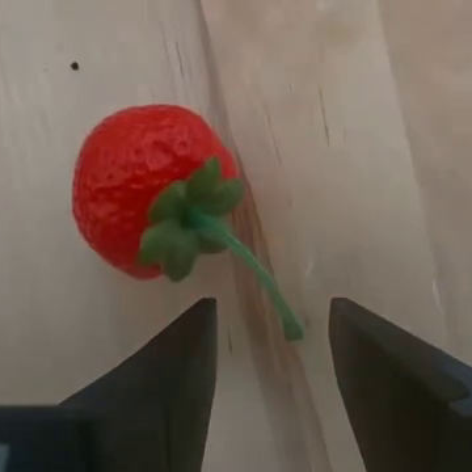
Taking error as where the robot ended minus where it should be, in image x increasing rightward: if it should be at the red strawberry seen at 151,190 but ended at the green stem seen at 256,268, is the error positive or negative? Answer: Positive
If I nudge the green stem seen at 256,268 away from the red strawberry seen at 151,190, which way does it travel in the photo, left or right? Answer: Right
